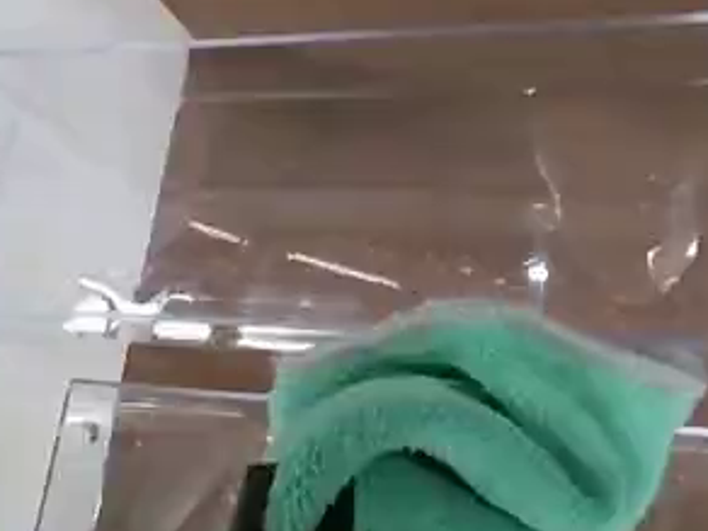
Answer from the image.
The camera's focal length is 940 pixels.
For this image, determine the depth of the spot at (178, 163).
39.1 cm.
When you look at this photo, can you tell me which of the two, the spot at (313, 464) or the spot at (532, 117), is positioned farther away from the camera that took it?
The spot at (532, 117).
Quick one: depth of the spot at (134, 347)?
37.1 cm.
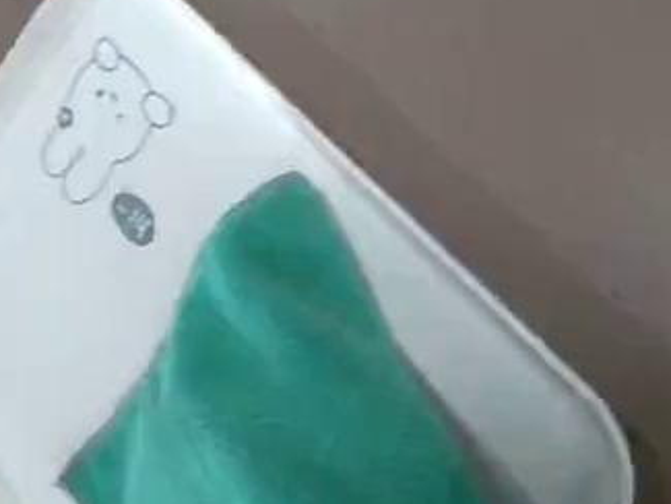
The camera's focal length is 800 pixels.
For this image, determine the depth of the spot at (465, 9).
26.7 cm.
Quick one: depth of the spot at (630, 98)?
23.9 cm.
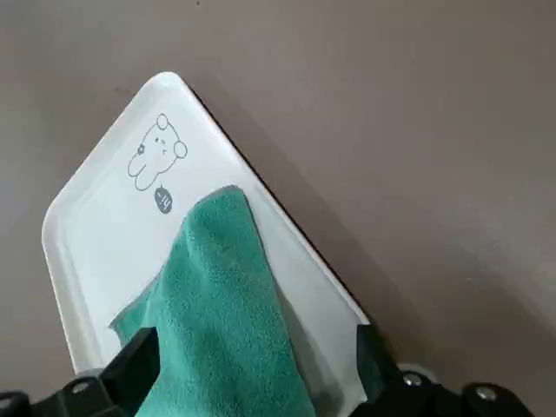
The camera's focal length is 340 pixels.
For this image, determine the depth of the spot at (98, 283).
29.9 cm.
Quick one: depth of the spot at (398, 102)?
20.1 cm.
